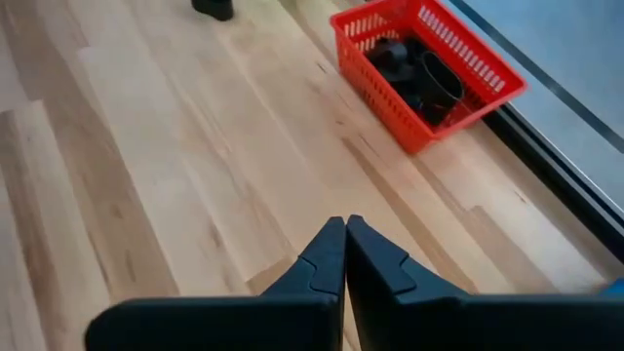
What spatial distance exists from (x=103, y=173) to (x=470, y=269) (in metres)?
0.317

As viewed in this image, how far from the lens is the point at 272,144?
29.2cm

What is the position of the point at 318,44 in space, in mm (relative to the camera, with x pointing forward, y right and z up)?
(351, 0, 146)

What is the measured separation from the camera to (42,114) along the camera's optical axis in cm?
28.8

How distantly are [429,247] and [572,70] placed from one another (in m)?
1.861

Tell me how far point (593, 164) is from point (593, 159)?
25 millimetres

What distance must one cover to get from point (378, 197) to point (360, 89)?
4.40 inches

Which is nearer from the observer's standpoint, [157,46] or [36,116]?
[36,116]

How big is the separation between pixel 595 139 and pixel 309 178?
66.03 inches

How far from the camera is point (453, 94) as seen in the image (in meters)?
0.293

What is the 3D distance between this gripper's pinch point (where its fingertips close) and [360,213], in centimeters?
16.3

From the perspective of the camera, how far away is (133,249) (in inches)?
9.58

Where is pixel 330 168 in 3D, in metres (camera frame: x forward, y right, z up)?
(0.286, 0.011, 0.007)

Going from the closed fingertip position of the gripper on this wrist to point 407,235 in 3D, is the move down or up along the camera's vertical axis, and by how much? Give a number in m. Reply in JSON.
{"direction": "down", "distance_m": 0.031}

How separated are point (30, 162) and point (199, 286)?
0.185 meters

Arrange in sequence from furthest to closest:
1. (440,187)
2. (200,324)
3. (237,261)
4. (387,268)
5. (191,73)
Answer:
1. (191,73)
2. (440,187)
3. (237,261)
4. (387,268)
5. (200,324)

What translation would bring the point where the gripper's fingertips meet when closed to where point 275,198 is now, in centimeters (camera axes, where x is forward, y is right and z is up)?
(16.0, -4.7, -0.1)

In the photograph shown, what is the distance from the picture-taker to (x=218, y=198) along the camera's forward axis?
0.266 meters

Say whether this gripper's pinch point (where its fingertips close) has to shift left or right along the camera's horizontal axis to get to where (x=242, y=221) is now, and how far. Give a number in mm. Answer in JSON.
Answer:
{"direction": "left", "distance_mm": 73}

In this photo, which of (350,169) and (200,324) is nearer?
(200,324)

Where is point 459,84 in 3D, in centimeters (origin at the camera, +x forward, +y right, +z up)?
(29.0, 13.0, 8.4)

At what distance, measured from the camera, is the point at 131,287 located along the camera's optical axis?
23.2 centimetres

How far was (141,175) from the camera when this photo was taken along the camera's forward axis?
0.886ft

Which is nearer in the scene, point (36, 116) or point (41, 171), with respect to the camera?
point (41, 171)

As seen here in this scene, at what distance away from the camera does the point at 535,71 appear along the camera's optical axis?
1.555 m

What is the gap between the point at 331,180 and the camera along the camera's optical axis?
0.281 m

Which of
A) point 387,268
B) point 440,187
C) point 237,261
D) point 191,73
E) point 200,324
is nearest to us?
point 200,324
